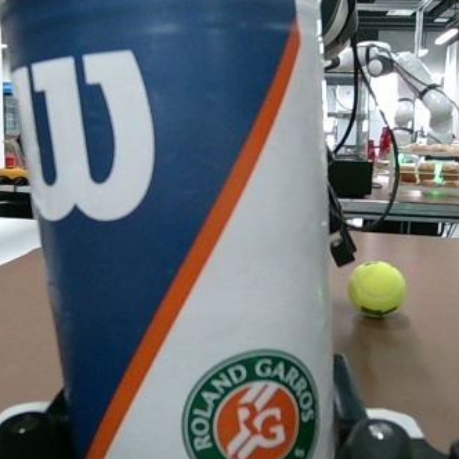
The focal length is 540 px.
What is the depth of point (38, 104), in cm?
9.9
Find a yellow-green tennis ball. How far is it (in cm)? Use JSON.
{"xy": [376, 285], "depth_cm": 62.7}
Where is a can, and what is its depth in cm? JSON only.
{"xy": [167, 64], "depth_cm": 9.2}
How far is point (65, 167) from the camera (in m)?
0.100
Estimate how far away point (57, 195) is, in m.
0.102
